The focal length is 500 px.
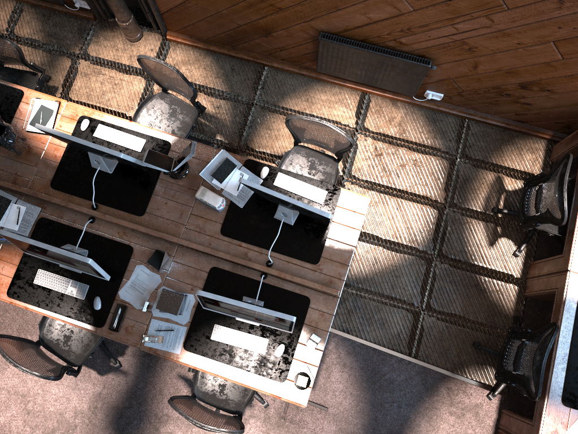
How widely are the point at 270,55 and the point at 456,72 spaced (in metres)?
1.83

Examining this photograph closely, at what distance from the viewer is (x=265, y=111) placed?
5114 mm

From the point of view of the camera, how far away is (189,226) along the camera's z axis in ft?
13.5

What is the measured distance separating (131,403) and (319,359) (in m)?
1.87

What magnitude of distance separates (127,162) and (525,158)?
3.76m

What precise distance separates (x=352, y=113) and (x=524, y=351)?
2691 millimetres

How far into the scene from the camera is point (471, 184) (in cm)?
493

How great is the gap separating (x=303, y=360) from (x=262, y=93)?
272cm

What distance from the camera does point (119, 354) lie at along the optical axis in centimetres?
462

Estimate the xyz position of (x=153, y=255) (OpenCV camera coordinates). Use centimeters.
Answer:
(-108, 31, 401)

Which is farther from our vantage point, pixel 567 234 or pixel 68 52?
pixel 68 52

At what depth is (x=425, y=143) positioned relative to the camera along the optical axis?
5.02m

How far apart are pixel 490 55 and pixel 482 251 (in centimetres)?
180

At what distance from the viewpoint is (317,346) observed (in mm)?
3905

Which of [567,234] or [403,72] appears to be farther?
[403,72]

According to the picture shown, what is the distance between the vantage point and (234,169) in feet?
13.7

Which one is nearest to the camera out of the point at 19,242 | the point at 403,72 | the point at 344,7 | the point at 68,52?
the point at 19,242

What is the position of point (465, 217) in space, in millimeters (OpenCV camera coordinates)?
(1709, 3, 4856)

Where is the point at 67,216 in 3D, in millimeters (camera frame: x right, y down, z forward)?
(-1832, -2, 4144)

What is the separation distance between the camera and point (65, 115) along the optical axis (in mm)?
4331

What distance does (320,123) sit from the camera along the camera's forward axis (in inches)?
157

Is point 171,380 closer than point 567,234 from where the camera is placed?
No

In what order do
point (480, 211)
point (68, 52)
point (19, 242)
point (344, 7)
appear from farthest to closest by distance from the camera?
point (68, 52), point (480, 211), point (344, 7), point (19, 242)
